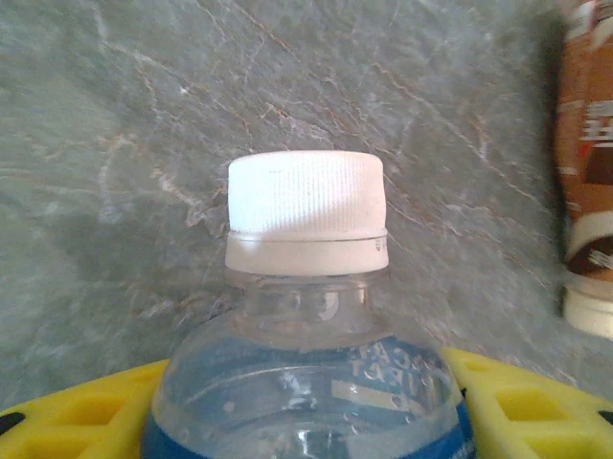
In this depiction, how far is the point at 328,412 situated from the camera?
61 millimetres

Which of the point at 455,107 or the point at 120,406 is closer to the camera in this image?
the point at 120,406

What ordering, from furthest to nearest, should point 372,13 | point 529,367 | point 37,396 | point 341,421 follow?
1. point 529,367
2. point 372,13
3. point 37,396
4. point 341,421

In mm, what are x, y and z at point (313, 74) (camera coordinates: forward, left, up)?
(142, -4, 59)

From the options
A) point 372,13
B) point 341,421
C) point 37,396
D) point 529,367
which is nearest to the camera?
point 341,421

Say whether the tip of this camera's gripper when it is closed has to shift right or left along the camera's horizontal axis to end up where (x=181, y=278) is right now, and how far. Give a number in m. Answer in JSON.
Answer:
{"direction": "left", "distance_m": 0.040}

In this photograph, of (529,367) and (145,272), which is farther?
(529,367)

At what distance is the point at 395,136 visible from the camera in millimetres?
158

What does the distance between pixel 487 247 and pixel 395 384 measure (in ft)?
0.447

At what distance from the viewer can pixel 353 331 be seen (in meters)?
0.074

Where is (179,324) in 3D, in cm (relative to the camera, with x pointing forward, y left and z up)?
(12.2, 4.0, -3.1)

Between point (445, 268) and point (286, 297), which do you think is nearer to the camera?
point (286, 297)

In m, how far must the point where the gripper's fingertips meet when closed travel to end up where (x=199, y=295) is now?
0.048

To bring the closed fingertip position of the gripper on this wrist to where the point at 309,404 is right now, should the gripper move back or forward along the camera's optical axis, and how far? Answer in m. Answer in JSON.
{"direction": "back", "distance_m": 0.032}

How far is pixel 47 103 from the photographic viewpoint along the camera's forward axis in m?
0.107

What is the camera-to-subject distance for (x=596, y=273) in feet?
0.588

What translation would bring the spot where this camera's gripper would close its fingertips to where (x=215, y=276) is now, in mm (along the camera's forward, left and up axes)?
(33, 30, 19)

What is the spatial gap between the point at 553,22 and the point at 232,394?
24.5 cm

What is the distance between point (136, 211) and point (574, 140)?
194 mm

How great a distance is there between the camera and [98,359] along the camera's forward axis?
112 mm

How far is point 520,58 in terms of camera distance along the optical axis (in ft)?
0.625

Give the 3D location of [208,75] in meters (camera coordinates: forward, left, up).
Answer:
(0.126, 0.031, 0.052)

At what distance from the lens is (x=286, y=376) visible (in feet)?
0.215

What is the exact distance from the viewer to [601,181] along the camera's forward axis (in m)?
0.170

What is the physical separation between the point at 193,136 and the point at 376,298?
93 mm

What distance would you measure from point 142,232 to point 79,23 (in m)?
0.065

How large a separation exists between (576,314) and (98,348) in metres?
0.215
